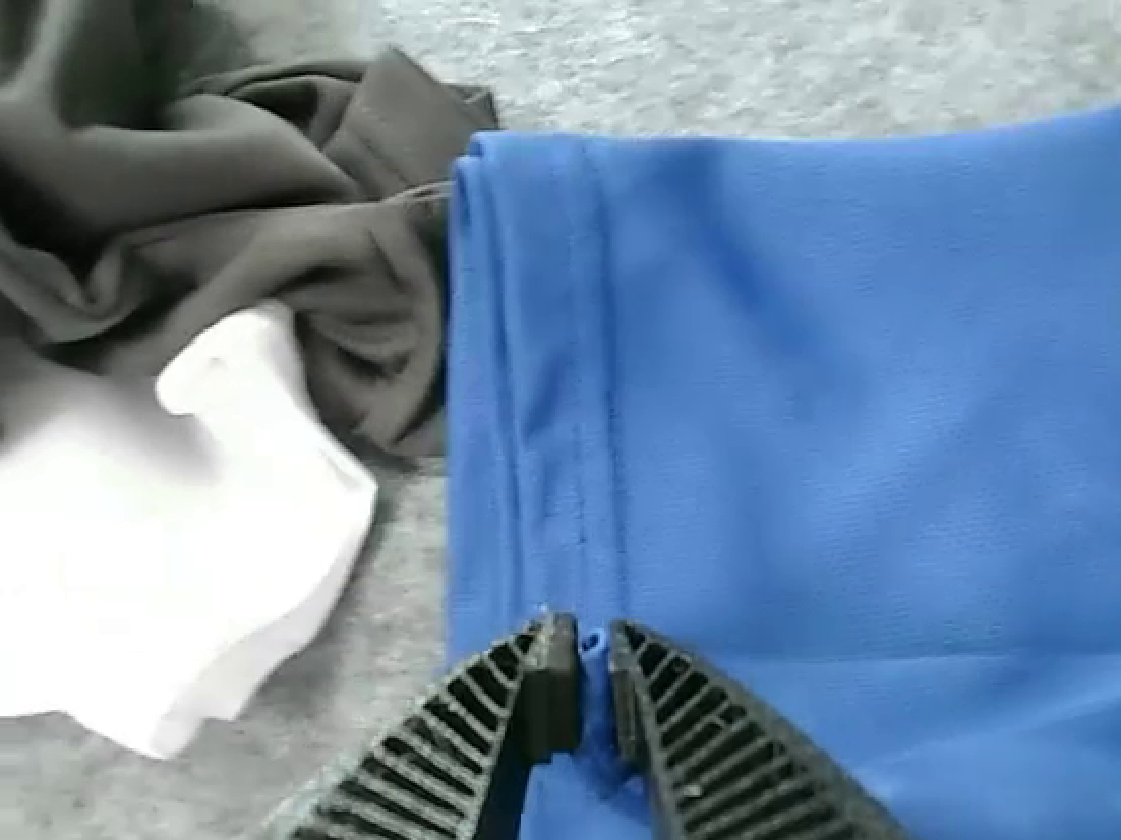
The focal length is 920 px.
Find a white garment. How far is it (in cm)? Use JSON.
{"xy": [184, 537], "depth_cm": 17.9}
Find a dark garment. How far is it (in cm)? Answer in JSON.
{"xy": [165, 204], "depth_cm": 16.3}
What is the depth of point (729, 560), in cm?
15.7
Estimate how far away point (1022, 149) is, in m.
0.165
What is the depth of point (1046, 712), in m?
0.144
